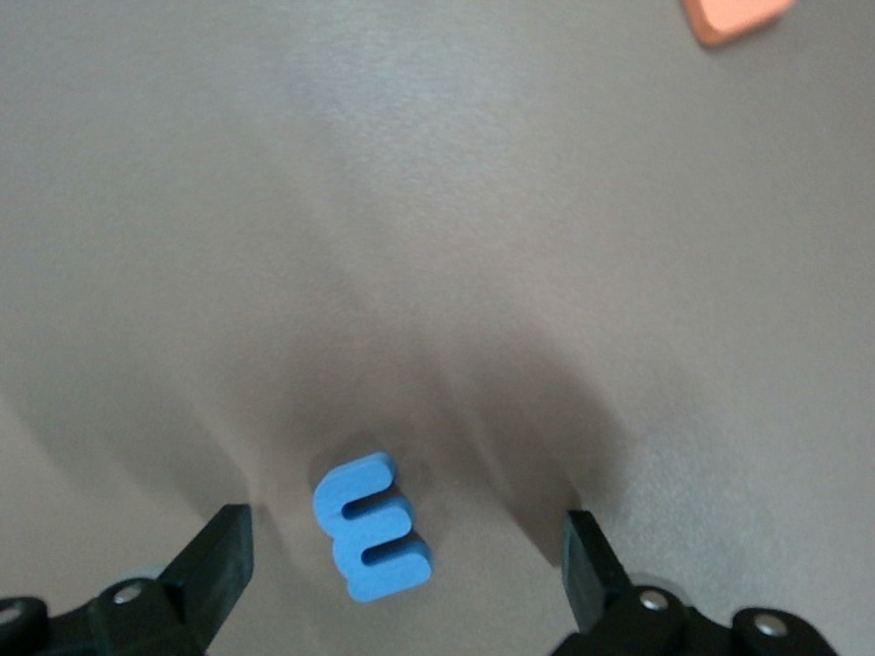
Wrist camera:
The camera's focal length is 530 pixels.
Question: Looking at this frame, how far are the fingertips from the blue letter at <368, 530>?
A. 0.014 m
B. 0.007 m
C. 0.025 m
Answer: C. 0.025 m

